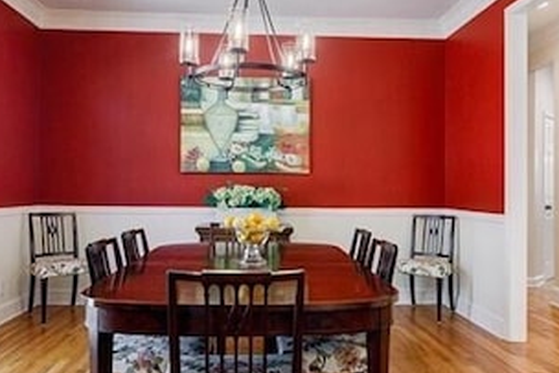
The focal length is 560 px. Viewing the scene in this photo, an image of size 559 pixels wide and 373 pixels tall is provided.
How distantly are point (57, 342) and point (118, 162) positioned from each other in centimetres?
201

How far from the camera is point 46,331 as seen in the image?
431 centimetres

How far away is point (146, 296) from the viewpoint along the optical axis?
1.93 metres

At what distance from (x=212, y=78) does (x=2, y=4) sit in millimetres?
2462

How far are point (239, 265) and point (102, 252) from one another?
650 mm

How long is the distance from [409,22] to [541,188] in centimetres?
276

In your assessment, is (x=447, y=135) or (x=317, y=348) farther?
(x=447, y=135)

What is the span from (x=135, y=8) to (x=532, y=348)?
4411 millimetres

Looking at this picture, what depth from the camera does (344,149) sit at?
562cm

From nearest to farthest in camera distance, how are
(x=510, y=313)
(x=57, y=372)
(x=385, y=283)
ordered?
(x=385, y=283)
(x=57, y=372)
(x=510, y=313)

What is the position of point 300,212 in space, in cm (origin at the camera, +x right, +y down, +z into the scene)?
(20, 26, 553)

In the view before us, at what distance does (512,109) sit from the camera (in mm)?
4319

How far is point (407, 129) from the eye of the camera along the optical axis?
18.6ft

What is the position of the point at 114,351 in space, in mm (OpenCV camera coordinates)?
(-671, 675, 2265)

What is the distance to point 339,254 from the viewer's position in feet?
10.5

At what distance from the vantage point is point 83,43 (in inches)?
214

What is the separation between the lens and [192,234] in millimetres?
5522

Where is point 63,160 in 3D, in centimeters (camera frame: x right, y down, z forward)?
(-210, -25, 543)

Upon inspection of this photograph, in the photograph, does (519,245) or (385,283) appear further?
(519,245)

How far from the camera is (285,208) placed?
5499mm

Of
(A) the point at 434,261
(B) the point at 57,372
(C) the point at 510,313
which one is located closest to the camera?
(B) the point at 57,372

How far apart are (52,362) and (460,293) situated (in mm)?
3537

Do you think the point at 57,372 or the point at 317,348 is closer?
the point at 317,348
